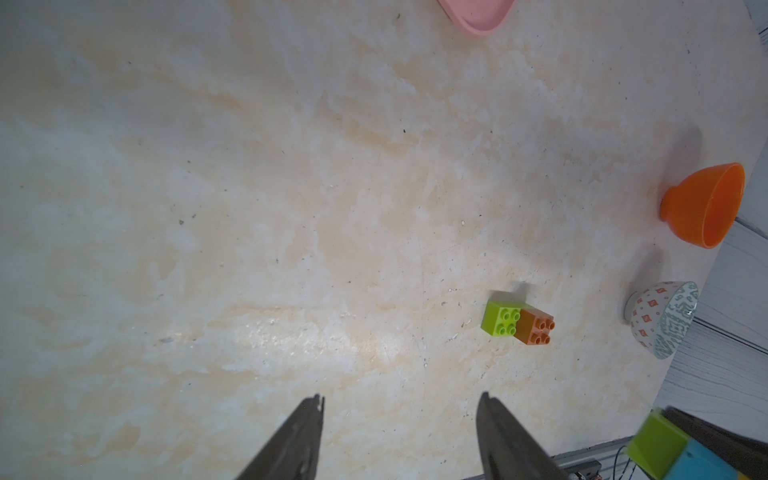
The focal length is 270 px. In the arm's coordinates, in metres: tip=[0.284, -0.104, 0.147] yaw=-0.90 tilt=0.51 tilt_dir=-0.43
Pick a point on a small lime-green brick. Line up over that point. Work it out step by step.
Small lime-green brick: at (502, 314)
Going straight down, the gripper lands at: (315, 281)
Gap right in the image ≈ 0.185 m
Gap up in the image ≈ -0.058 m
Image right, in the arm's axes = (cos(yaw), sin(yaw)) = (cos(-0.90), sin(-0.90)) = (0.622, -0.783)
Image up, in the arm's axes = (-sin(yaw), cos(yaw)) = (0.783, 0.622)
Move = gap right * image right + gap up * image up = 0.185 * (0.622, -0.783) + (-0.058) * (0.783, 0.622) = (0.070, -0.181) m
New position = tip + move = (0.284, -0.104) + (0.070, -0.181) = (0.354, -0.285) m
Distance to move = sqrt(0.070^2 + (-0.181)^2) = 0.194 m
Lined up before moving (within 0.02 m)? 0.194 >= 0.02, so no
